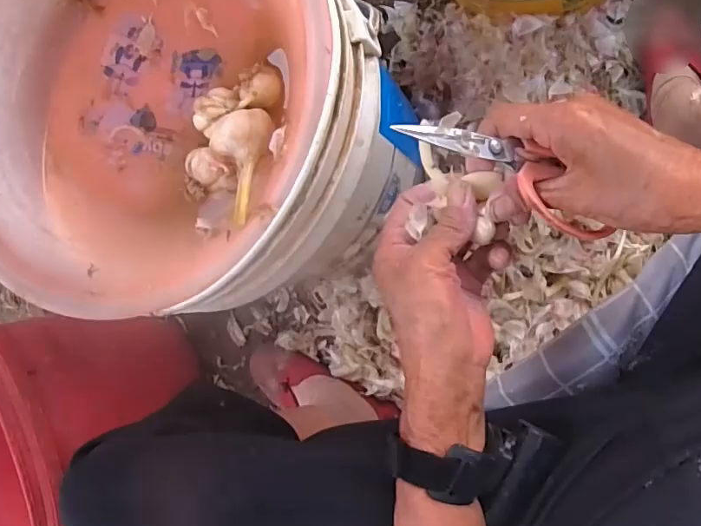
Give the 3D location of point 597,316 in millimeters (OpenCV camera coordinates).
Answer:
(166, 36, 333)

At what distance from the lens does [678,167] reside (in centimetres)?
21.8

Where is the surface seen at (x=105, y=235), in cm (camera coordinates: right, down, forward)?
(-20.7, -2.5, 41.2)

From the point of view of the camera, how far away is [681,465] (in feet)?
0.664

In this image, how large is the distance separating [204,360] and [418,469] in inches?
23.44

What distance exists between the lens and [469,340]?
280 millimetres

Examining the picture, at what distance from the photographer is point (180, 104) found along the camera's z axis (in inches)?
16.71

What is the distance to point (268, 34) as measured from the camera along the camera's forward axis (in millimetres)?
404

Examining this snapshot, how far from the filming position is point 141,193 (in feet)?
1.441

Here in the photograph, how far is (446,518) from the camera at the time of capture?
0.869 feet

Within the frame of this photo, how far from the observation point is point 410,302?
280 millimetres

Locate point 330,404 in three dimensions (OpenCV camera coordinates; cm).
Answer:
(-2.7, 15.8, 60.0)

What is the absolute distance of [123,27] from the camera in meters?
0.402
